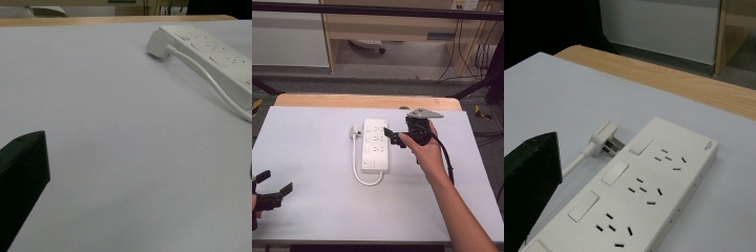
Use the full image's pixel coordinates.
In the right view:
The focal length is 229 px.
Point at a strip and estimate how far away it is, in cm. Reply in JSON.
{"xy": [640, 193], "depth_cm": 21.2}
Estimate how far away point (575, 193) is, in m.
0.249
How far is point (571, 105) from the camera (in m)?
0.371
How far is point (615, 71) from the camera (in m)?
0.473
